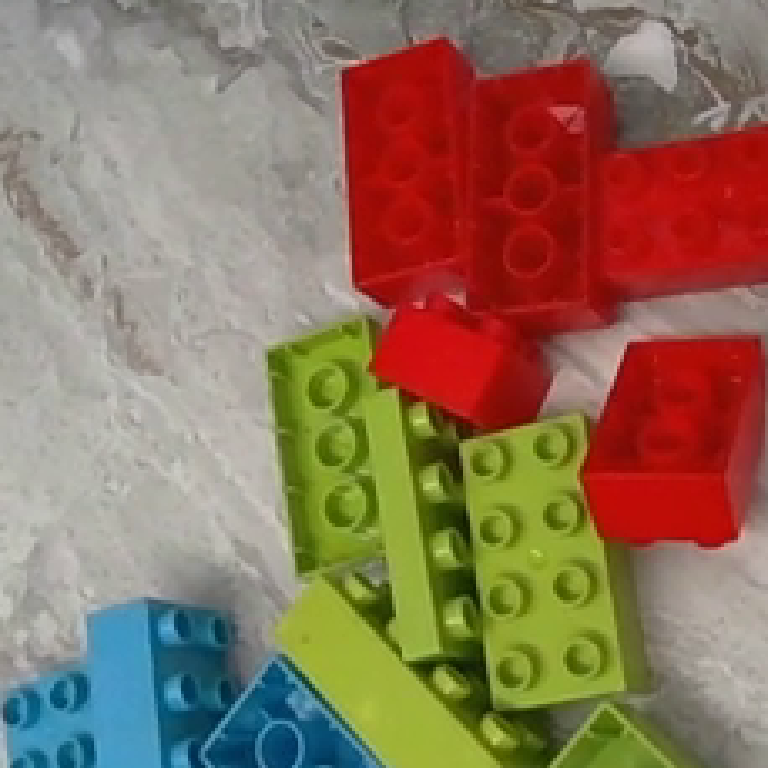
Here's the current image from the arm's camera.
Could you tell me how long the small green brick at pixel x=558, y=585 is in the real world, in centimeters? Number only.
6.2
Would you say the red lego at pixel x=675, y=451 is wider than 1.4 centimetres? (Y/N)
Y
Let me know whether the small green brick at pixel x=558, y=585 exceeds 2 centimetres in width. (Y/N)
Y
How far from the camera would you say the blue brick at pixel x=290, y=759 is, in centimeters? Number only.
31.3
